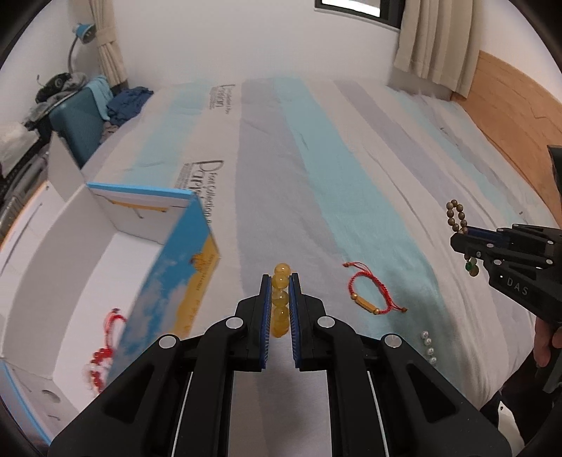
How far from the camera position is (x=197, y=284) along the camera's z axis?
23.5cm

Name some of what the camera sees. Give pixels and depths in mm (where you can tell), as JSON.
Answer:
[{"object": "striped bed", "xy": [316, 158], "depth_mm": 474}, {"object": "teal suitcase", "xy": [76, 123]}]

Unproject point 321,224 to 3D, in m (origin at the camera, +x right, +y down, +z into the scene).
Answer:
(0.068, -0.011, 0.343)

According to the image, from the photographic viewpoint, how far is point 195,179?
422mm

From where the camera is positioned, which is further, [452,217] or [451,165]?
[451,165]

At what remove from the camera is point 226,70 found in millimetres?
806

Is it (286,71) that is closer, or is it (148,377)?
(148,377)

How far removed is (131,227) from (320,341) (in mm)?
338

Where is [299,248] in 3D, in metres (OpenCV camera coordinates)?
(0.029, 0.024, 0.311)

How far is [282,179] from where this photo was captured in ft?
1.374

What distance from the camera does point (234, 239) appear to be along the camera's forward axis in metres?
0.318

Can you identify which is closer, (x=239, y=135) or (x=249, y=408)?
(x=249, y=408)

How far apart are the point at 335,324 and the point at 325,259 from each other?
0.229 m

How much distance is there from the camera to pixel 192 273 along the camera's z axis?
21.9 cm

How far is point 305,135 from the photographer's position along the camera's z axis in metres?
0.551

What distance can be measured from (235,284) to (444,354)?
1.038 feet

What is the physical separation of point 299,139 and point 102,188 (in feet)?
1.542

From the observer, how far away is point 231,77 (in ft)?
2.763
